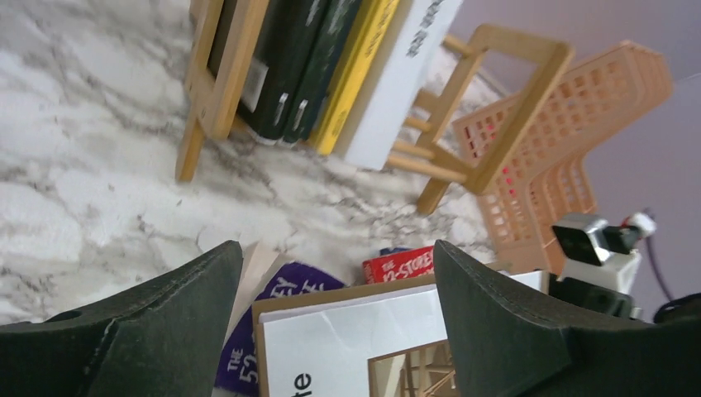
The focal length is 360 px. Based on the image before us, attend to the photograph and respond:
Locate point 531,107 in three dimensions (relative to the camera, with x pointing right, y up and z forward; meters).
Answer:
(0.212, 0.114, 0.424)

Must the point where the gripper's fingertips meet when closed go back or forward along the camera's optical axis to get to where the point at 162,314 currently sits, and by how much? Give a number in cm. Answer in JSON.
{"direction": "back", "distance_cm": 6.3}

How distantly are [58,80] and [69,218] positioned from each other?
0.119m

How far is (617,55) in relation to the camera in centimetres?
46.8

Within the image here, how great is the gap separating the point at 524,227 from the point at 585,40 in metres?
0.416

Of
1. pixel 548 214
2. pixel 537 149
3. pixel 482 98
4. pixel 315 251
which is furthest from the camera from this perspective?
pixel 482 98

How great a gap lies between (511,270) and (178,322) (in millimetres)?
646

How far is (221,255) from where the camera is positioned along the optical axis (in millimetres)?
125

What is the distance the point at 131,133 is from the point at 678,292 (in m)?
0.921

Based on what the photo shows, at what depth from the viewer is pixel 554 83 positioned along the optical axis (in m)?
0.411

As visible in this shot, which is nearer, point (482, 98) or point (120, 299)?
point (120, 299)

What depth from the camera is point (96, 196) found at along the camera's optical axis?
0.974 feet

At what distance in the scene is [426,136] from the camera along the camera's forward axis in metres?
0.552

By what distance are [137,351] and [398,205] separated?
0.465 meters

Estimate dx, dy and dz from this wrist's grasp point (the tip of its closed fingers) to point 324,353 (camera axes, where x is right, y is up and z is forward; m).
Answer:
(-0.011, -0.073, 0.068)

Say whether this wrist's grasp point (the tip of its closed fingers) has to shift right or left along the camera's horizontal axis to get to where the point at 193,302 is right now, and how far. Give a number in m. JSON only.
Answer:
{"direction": "left", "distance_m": 0.039}

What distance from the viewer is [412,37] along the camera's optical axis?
0.878ft

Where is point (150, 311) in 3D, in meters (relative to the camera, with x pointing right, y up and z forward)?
(-0.046, -0.025, 0.081)

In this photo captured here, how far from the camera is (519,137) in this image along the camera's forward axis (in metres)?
0.437

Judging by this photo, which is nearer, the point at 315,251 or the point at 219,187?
the point at 219,187

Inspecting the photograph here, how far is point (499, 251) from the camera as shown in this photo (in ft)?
2.146

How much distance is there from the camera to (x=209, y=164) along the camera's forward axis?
363 millimetres

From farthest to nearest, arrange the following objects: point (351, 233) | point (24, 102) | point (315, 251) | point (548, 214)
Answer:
point (548, 214), point (351, 233), point (315, 251), point (24, 102)

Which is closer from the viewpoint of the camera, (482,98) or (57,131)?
(57,131)

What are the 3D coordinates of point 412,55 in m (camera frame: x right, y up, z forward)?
(0.046, 0.114, 0.275)

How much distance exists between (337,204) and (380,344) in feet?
0.802

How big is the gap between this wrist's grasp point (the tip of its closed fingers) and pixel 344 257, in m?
0.299
